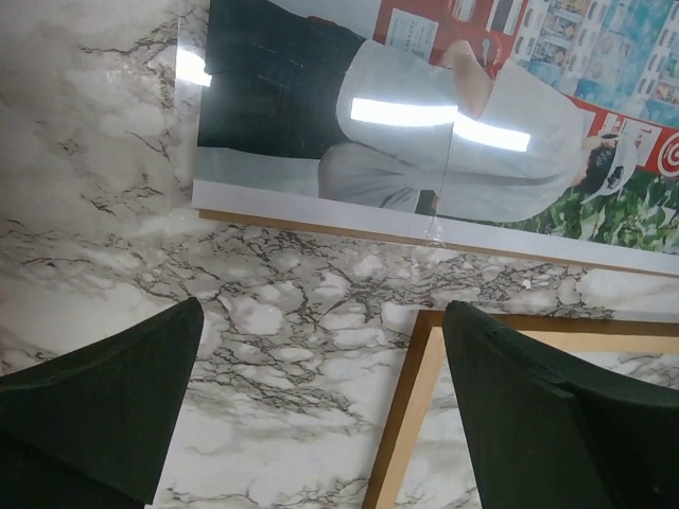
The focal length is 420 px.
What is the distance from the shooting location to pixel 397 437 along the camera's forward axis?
0.28m

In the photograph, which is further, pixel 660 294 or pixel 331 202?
pixel 660 294

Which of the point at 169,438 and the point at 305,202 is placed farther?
the point at 305,202

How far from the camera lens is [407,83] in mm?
202

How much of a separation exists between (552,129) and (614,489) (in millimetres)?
211

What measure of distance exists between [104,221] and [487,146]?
0.658 ft

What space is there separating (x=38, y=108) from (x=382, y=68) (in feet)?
0.50

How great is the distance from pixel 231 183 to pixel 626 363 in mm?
331

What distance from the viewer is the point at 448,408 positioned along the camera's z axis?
12.07 inches

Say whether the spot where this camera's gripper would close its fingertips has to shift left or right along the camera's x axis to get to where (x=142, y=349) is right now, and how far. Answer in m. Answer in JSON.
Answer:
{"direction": "left", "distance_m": 0.043}

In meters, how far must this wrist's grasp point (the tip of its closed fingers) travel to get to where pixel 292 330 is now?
0.11

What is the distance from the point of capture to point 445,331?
14.8cm

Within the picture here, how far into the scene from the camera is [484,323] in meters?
0.11

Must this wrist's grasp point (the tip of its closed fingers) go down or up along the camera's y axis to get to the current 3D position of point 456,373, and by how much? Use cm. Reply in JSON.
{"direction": "down", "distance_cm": 1.8}

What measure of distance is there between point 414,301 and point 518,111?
0.402 ft

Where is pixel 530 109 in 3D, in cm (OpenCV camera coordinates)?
(10.1, -8.0, 22.0)

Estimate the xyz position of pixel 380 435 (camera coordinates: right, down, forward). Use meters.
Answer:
(0.028, 0.128, 0.302)

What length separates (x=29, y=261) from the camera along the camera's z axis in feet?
0.66

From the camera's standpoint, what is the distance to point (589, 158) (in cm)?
24.0

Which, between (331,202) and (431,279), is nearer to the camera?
(331,202)

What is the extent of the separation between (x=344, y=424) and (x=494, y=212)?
175 mm

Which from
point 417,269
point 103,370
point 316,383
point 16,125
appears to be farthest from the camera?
point 316,383

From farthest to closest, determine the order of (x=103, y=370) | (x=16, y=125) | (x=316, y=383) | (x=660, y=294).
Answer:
(x=660, y=294)
(x=316, y=383)
(x=16, y=125)
(x=103, y=370)

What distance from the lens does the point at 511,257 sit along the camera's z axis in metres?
0.26

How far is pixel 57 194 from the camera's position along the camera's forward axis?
193 mm

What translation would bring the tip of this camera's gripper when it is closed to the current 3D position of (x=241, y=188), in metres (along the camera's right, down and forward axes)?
(-0.044, -0.054, 0.059)

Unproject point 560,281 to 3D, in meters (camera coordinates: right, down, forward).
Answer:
(0.145, 0.015, 0.275)
